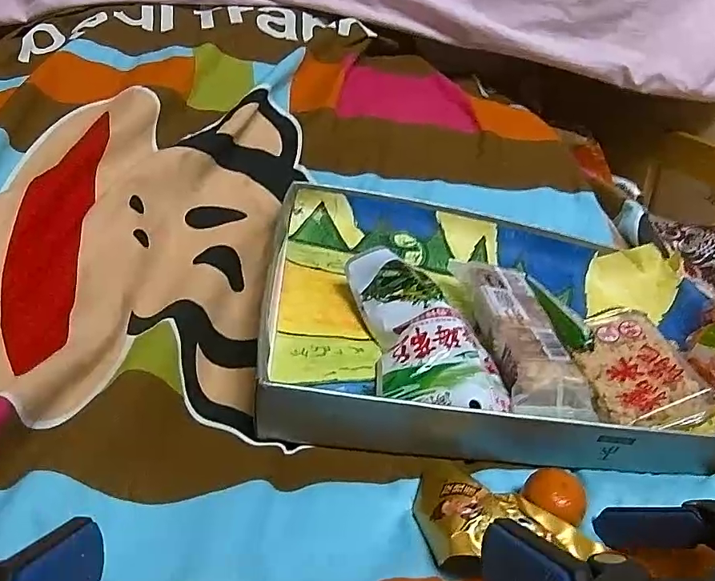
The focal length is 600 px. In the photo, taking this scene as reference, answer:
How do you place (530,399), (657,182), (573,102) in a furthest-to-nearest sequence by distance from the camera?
(573,102)
(657,182)
(530,399)

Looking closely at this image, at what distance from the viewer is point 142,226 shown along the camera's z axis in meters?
0.36

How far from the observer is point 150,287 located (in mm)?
325

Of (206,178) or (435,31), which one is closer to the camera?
(206,178)

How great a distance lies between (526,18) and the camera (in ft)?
2.13

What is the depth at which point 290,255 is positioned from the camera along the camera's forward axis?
42.8 centimetres

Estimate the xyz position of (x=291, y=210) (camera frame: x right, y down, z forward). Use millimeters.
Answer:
(-50, -61, 450)

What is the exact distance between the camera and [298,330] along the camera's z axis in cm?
35.2

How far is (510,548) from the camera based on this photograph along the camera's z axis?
0.380 ft

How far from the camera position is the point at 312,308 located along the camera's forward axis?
14.81 inches

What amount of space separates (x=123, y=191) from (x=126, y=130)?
0.07 meters

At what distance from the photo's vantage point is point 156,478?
21.9 centimetres

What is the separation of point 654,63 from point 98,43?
2.116 feet

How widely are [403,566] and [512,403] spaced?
0.408 feet

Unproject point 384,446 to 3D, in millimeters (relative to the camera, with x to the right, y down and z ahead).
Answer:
(14, 74, 278)

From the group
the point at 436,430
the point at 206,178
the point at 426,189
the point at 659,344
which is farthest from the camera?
the point at 426,189

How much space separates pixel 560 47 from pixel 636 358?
0.47 meters

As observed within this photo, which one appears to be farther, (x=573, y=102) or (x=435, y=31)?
(x=573, y=102)

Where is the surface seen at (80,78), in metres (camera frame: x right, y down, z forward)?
(-0.229, -0.190, 0.447)

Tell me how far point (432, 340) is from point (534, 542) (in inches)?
8.52

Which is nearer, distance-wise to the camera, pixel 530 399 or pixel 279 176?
pixel 530 399

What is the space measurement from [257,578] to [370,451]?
0.10 meters

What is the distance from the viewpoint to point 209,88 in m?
0.49
